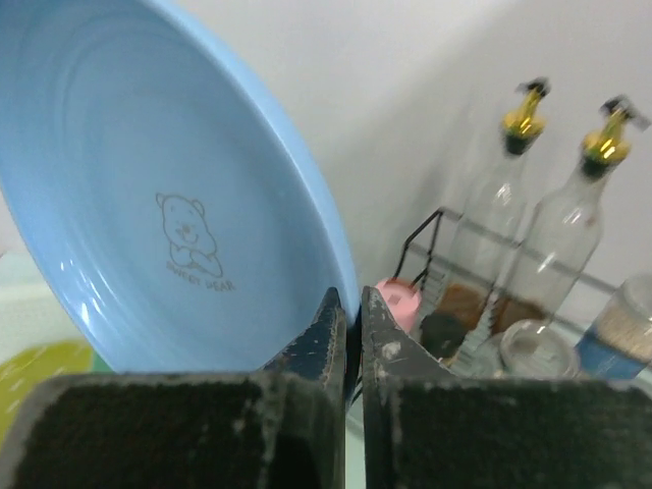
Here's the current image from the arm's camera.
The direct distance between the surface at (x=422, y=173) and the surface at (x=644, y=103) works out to 263mm.
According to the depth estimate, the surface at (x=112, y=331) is 236mm from the camera.
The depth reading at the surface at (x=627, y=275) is 641mm.
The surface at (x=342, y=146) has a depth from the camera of 566mm.
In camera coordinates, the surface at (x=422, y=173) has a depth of 574mm.
